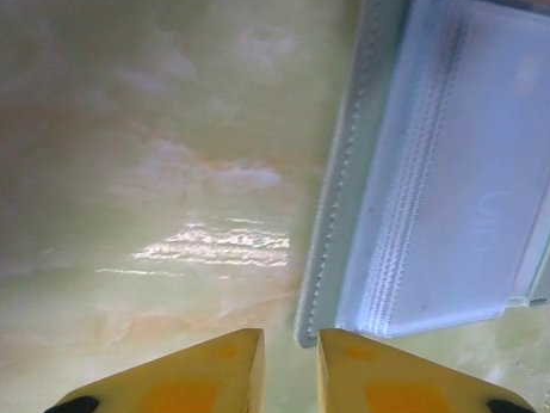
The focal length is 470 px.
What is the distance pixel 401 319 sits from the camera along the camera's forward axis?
146 millimetres

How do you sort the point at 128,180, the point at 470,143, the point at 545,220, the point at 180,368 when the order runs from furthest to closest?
the point at 545,220
the point at 470,143
the point at 128,180
the point at 180,368

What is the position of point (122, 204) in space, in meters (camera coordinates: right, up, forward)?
(-0.034, 0.001, 0.106)

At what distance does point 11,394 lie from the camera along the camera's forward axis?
0.374ft

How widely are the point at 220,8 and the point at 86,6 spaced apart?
0.027 metres

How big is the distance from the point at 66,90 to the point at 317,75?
5.7cm

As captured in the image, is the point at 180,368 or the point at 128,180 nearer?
the point at 180,368

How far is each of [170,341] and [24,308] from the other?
0.037 meters

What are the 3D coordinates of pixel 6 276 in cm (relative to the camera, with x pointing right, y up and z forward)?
(-5.8, -1.5, 10.2)

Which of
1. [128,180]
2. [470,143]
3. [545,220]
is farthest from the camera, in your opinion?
[545,220]

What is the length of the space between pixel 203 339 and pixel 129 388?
0.061 meters

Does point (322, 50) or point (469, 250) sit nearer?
point (322, 50)

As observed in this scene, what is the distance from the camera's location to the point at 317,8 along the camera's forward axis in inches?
4.16

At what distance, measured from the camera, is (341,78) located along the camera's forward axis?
0.115m

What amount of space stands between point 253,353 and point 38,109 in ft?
0.204

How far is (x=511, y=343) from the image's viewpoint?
198 mm

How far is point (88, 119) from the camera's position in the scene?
9.6 cm

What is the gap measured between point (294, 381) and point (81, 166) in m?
0.095

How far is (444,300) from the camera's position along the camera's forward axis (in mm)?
150

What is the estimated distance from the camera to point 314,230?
0.131 m

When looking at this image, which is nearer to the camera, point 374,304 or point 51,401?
point 51,401

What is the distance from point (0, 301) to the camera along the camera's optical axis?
0.104 metres

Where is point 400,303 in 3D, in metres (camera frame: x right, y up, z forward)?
(0.038, -0.029, 0.142)
